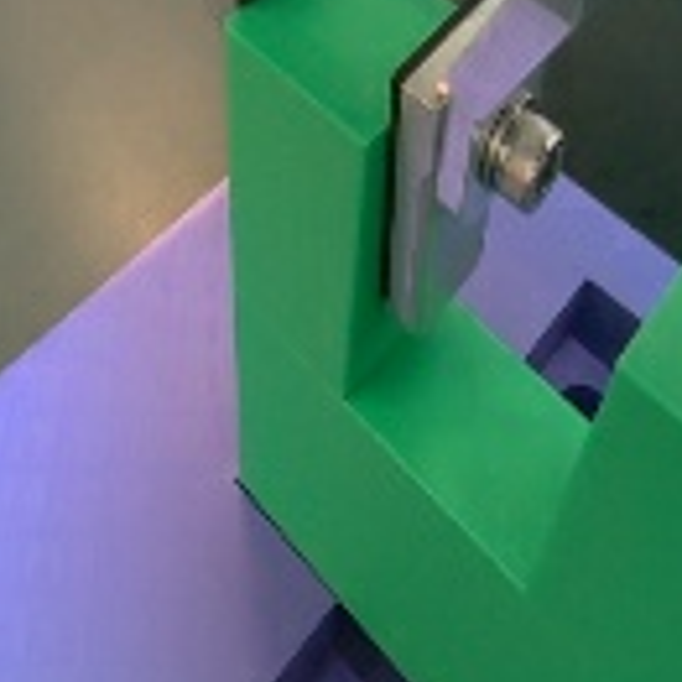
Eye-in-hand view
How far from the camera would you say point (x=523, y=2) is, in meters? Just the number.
0.112

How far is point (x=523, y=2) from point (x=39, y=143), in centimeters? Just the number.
27.1

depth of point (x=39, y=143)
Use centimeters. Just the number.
33.6

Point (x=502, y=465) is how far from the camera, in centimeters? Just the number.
14.5

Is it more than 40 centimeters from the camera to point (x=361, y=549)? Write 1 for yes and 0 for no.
0

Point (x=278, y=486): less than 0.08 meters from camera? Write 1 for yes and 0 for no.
0

